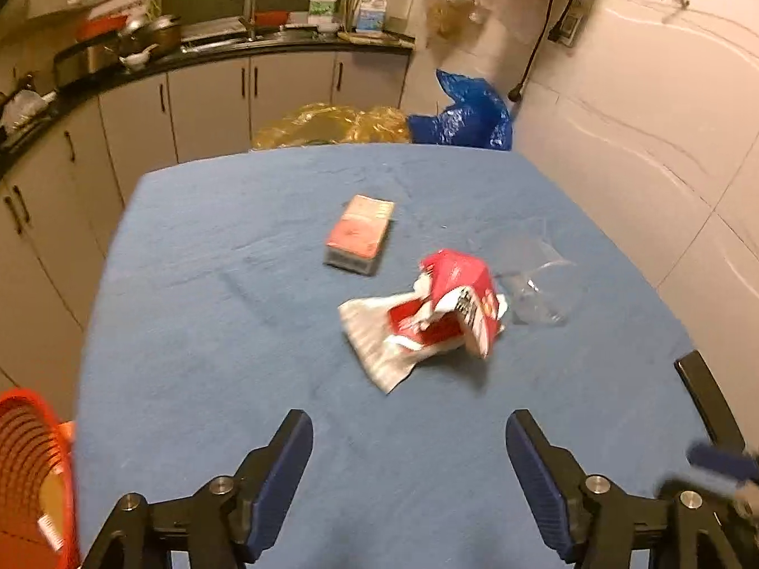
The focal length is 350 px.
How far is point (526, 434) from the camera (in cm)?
9.6
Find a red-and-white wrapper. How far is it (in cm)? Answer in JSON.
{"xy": [454, 307], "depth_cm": 23.0}
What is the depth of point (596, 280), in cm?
40.5
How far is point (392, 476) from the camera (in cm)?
21.3
